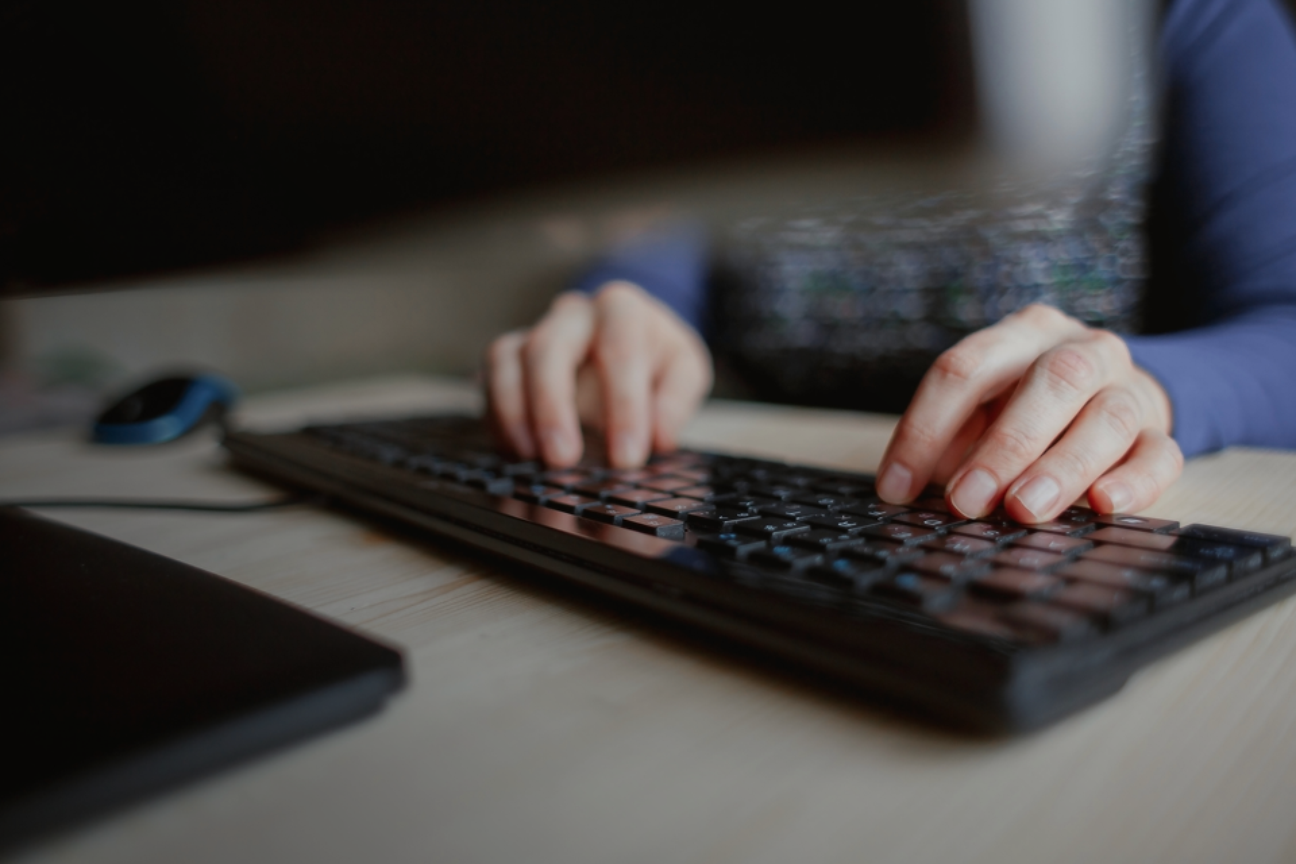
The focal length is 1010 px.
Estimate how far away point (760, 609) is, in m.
0.233
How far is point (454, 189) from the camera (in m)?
0.453
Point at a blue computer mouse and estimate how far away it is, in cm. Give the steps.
Location: (165, 409)
Opposite edges: (91, 434), (236, 388)
Size in pixels = √((236 − 91)² + (434 − 388)²) = 152 px
Real size ≈ 8.5 cm
Distance from the camera = focal length × real size ÷ size in pixels = 1010 × 8.5 ÷ 152 = 56.5 cm
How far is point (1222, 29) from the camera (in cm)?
58.4
